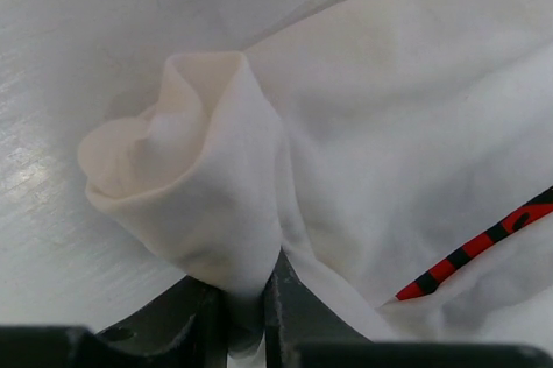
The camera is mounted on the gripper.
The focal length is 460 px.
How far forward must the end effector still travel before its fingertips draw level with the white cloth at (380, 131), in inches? 1.2 inches.
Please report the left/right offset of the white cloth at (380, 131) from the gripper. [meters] Right 0.042 meters.
